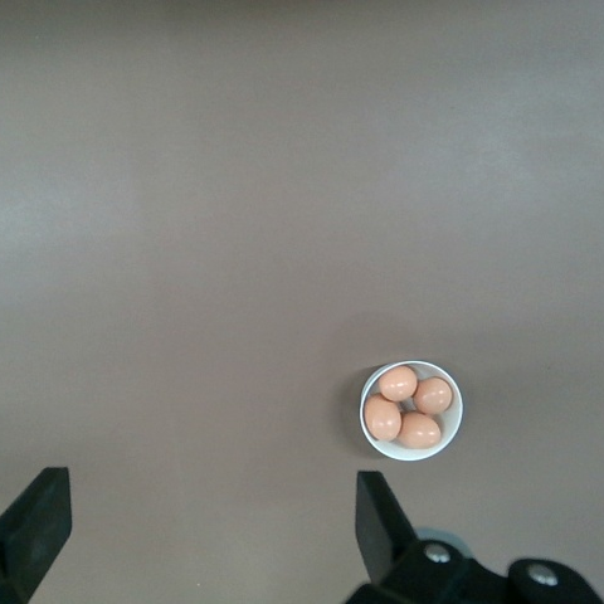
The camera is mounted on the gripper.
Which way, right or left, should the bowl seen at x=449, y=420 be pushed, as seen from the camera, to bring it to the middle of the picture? left
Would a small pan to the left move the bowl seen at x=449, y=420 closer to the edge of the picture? yes
